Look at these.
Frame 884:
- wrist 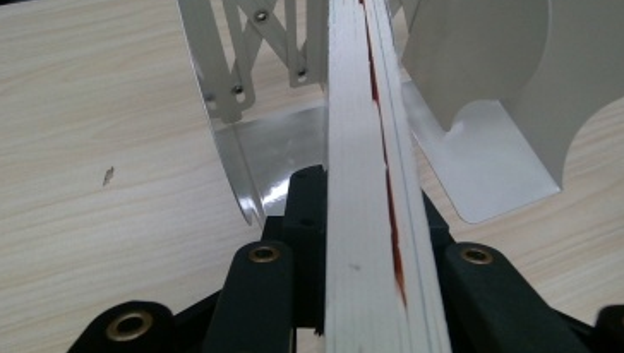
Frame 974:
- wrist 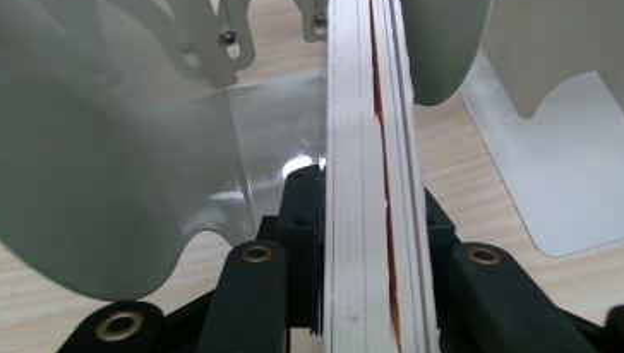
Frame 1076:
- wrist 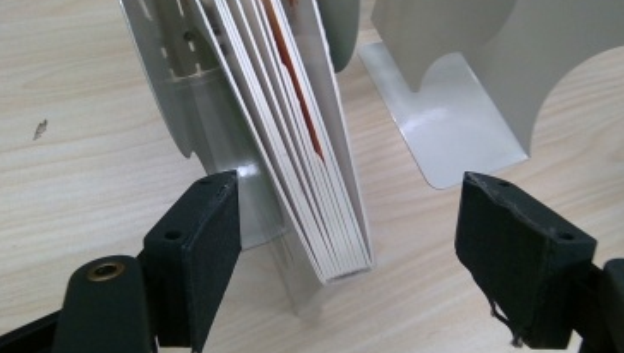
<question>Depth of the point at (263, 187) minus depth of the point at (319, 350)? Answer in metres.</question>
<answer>0.037m</answer>
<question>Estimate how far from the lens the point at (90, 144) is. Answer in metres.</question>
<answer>0.249m</answer>
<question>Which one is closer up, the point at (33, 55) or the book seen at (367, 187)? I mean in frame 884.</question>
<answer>The book seen at (367, 187)</answer>
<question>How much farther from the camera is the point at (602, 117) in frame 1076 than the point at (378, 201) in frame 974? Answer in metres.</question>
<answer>0.224m</answer>
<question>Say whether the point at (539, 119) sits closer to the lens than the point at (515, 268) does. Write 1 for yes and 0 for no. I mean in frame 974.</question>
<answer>0</answer>
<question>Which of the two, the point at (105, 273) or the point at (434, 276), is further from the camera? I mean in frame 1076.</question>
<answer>The point at (434, 276)</answer>
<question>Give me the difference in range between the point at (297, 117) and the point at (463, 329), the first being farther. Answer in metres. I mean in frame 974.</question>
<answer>0.148m</answer>
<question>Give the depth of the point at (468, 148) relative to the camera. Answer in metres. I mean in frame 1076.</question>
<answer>0.273m</answer>
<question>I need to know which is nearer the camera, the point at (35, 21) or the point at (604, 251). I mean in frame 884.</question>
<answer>The point at (604, 251)</answer>
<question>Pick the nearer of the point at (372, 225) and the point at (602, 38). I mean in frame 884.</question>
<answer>The point at (372, 225)</answer>
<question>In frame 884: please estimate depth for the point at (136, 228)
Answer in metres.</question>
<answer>0.265m</answer>
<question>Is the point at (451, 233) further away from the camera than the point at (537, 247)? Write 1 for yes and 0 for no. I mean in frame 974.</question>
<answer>0</answer>
